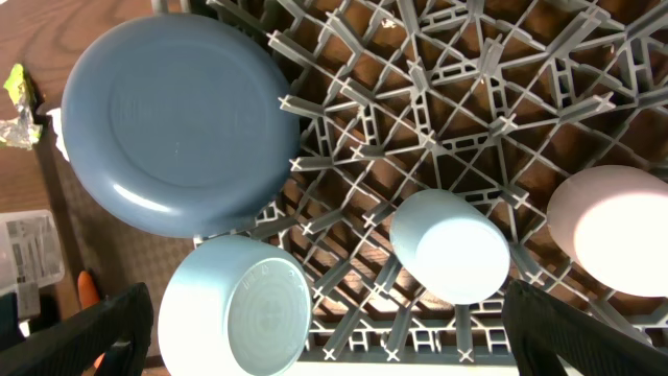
Q1. Which is at less depth: the dark-blue plate seen at (171, 119) or pixel (305, 218)?
(A) the dark-blue plate seen at (171, 119) (B) pixel (305, 218)
A1. A

Q2. the camera and pixel (499, 171) more than 43 centimetres apart?
(A) No (B) Yes
A2. A

Q3. From the camera, how far is pixel (592, 295)?
(A) 18.6 centimetres (B) 67.0 centimetres (C) 28.5 centimetres (D) 43.7 centimetres
A3. C

Q4. What's the camera-distance offset of pixel (305, 230) beyond pixel (564, 230)?
(A) 3.1 centimetres (B) 6.6 centimetres
A4. B

Q5. From the camera, how far is pixel (184, 185)?
(A) 14.5 centimetres (B) 27.0 centimetres
A5. B

Q6. Tell me how far into the scene pixel (175, 159) sits, measured from the camera.
(A) 47.0 centimetres (B) 26.8 centimetres
A6. B

